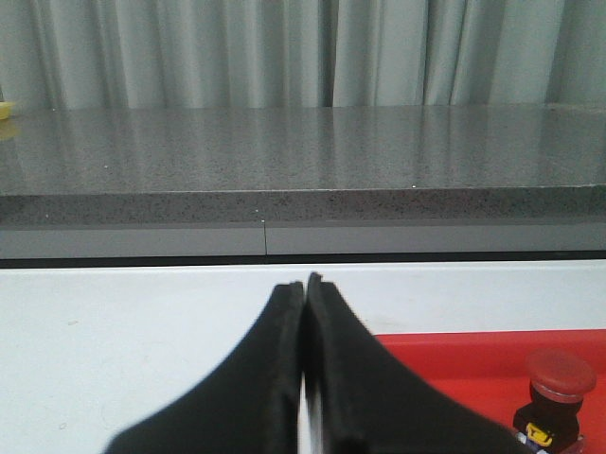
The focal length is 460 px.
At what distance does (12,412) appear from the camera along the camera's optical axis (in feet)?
1.178

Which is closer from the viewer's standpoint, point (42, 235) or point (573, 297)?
point (573, 297)

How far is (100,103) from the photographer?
1160 mm

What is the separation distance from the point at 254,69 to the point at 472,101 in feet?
1.746

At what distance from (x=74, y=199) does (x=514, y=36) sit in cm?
103.1

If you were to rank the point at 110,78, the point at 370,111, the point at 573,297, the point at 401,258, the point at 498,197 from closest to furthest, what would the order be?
the point at 573,297
the point at 498,197
the point at 401,258
the point at 370,111
the point at 110,78

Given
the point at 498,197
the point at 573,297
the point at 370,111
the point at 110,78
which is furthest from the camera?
the point at 110,78

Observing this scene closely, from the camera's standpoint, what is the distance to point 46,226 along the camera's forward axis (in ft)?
1.834

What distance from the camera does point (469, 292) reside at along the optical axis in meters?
0.505

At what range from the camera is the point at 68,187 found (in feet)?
1.838

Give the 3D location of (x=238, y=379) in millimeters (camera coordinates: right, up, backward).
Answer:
(-10, -28, -75)

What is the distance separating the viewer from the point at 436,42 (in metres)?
1.074

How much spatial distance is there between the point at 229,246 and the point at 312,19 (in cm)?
67.8

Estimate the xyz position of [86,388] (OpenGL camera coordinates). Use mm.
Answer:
(-177, -149, -382)

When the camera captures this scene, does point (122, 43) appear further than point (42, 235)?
Yes

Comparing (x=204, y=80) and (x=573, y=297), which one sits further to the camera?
(x=204, y=80)

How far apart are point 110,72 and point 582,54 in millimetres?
1146

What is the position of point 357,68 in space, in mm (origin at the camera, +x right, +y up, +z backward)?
(128, 328, -1110)

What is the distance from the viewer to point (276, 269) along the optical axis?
0.563 m

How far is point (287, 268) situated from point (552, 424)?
33.8 cm

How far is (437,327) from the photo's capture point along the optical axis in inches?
17.67

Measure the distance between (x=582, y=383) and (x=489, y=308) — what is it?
0.695 feet

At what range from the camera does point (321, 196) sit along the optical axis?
1.763ft
